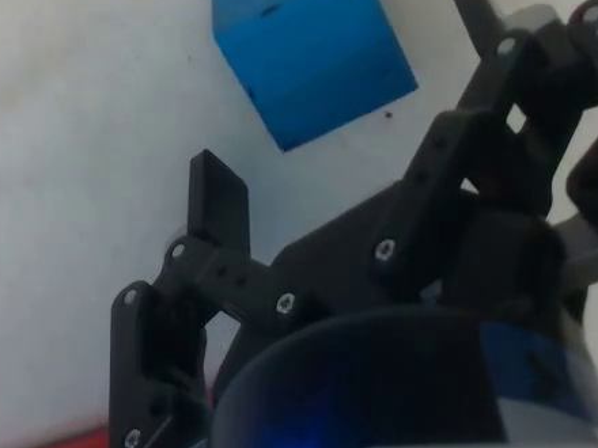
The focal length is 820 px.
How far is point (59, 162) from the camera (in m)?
0.334
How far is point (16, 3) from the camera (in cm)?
29.8
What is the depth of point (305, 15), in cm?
23.9
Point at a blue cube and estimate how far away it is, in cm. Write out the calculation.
Pixel: (314, 33)
Endpoints: (237, 77), (380, 0)
Size in pixels = sqrt((380 - 237)**2 + (77 - 0)**2) = 162 px
Real size ~ 4.7 cm
Distance from the camera = focal length * real size / size in pixels = 820 * 4.7 / 162 = 23.8 cm
